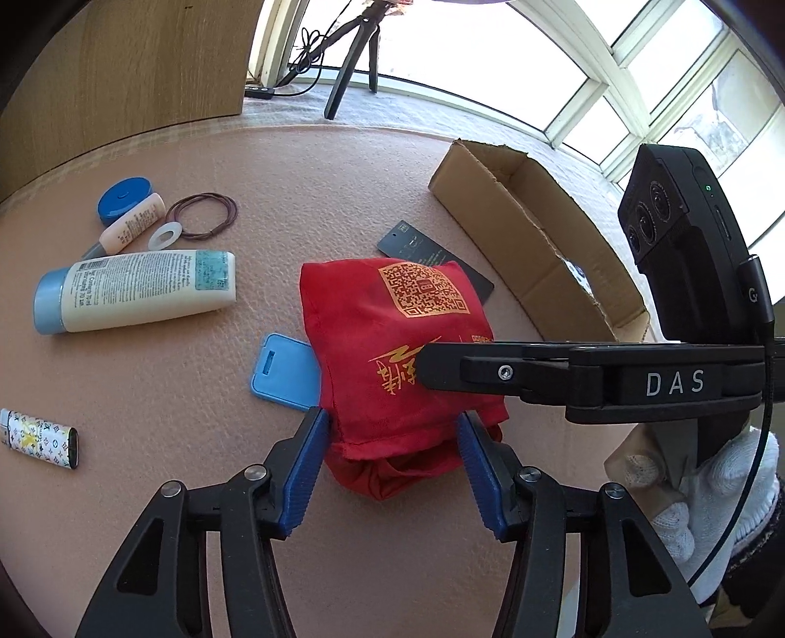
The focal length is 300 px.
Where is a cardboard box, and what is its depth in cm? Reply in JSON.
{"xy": [530, 229], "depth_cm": 21.7}
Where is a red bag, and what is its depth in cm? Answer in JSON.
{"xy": [369, 313], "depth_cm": 13.1}
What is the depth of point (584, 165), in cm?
94.6
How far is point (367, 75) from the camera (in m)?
0.401
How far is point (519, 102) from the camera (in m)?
0.613
